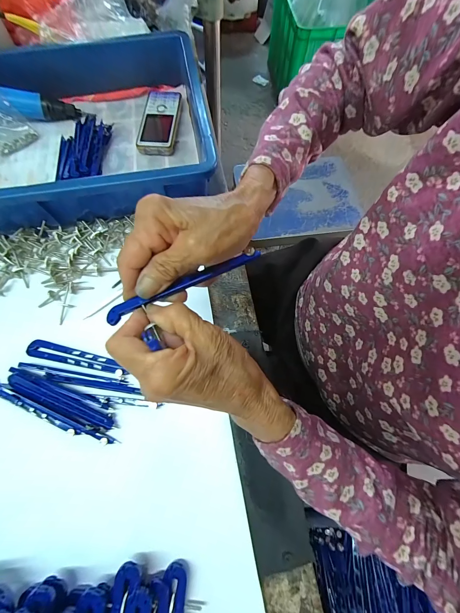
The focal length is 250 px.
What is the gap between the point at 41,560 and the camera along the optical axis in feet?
0.744

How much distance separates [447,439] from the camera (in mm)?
170

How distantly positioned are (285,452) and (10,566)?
10.70 inches

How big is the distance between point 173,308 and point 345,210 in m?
1.129

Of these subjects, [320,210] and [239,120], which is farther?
[239,120]

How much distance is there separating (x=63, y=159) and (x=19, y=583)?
49.7cm

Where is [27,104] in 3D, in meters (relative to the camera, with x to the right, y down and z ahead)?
(-0.316, -0.315, 0.393)

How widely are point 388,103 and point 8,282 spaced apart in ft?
1.457

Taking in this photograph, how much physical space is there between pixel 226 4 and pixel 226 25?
0.383 feet

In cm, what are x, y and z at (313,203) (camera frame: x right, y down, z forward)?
(35.9, -44.5, 108.7)

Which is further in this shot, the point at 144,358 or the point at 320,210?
the point at 320,210

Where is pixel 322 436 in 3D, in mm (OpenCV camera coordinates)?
(69, 97, 188)

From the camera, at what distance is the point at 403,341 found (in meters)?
0.208

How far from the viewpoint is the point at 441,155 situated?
16.2 cm

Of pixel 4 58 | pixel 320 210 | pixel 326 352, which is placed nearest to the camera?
pixel 326 352

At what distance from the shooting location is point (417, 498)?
0.628 ft

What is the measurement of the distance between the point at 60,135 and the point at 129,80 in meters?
0.155

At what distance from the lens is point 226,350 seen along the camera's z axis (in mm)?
162

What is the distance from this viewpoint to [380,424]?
0.240 m

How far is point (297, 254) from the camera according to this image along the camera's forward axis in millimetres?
449

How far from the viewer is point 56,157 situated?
0.391 metres

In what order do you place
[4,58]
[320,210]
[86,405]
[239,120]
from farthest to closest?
[239,120]
[320,210]
[4,58]
[86,405]
